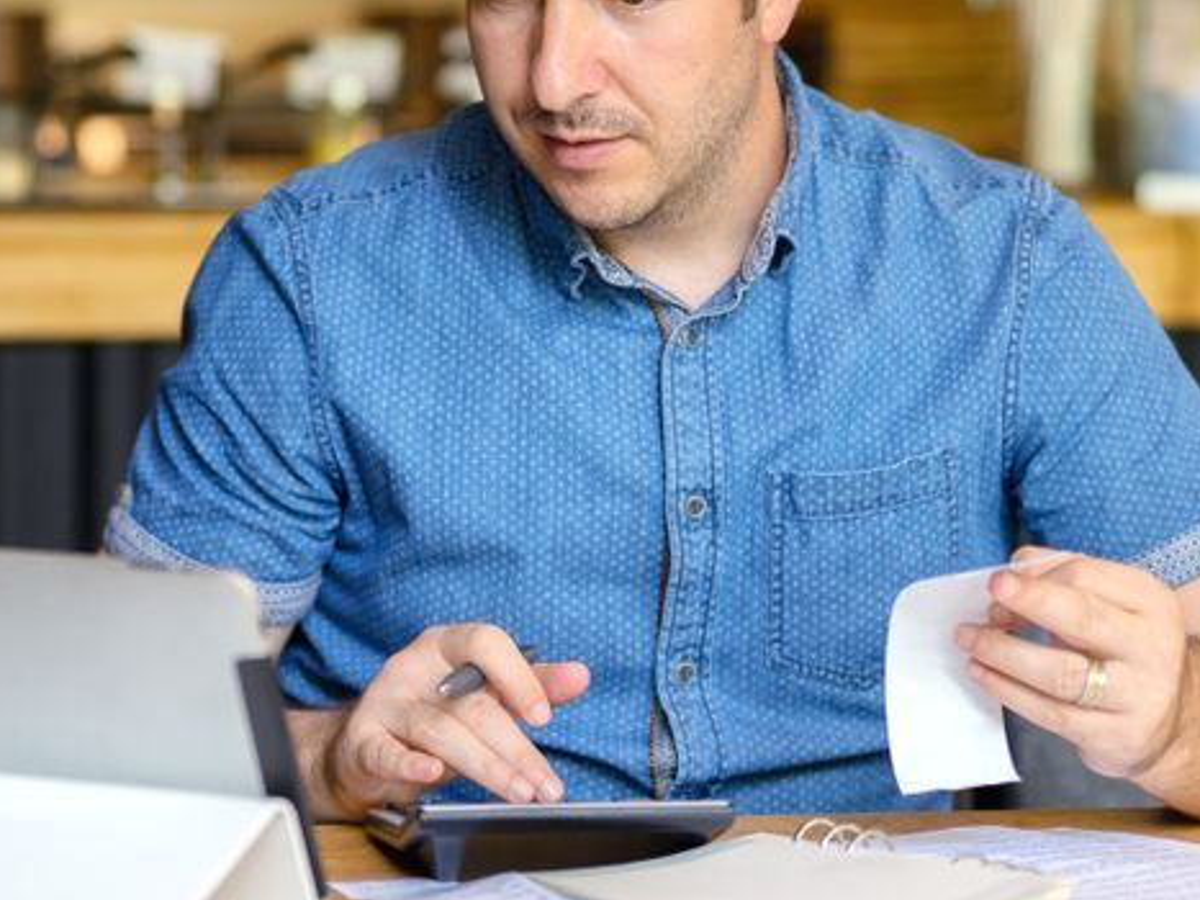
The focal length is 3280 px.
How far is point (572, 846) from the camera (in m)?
1.573
